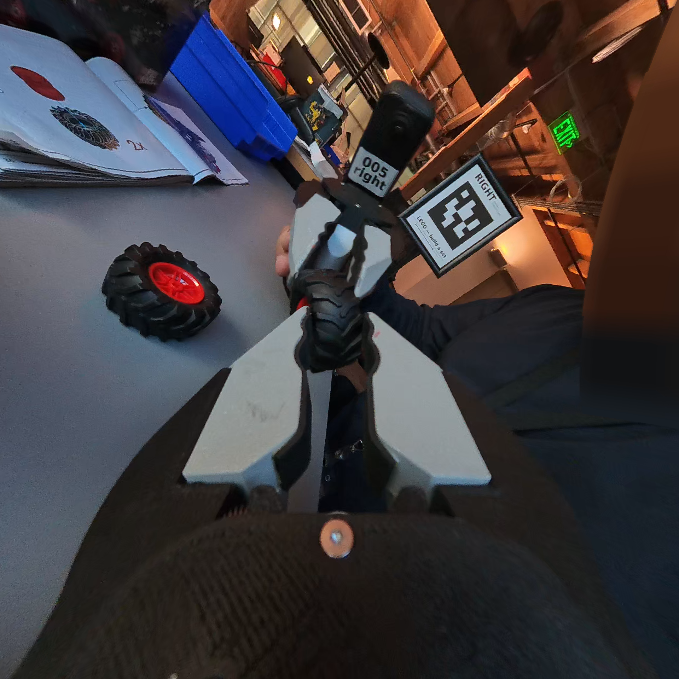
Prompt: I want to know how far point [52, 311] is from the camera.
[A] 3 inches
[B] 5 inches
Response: B

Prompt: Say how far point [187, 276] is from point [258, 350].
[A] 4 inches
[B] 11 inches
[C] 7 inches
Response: A

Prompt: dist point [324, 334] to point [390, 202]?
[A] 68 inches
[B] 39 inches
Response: A

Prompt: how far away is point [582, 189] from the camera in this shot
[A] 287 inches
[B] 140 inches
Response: B

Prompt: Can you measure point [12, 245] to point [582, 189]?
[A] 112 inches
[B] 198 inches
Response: B

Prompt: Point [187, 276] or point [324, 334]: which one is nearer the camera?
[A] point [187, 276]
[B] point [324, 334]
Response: B

